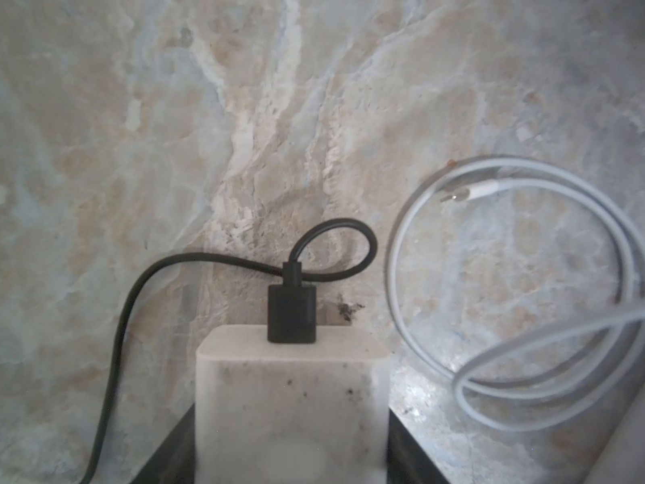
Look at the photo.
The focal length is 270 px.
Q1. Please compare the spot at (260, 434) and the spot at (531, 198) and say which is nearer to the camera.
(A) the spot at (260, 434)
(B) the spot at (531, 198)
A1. A

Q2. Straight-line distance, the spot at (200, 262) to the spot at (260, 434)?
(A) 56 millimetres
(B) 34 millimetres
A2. A

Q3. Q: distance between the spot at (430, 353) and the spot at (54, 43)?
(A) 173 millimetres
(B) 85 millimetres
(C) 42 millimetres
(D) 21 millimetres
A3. A

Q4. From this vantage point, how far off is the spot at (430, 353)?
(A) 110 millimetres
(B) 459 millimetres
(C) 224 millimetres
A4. A

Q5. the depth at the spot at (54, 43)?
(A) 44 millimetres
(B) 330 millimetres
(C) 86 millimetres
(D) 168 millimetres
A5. C

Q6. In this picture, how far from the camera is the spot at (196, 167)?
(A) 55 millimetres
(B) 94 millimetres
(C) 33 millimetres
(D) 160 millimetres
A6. B

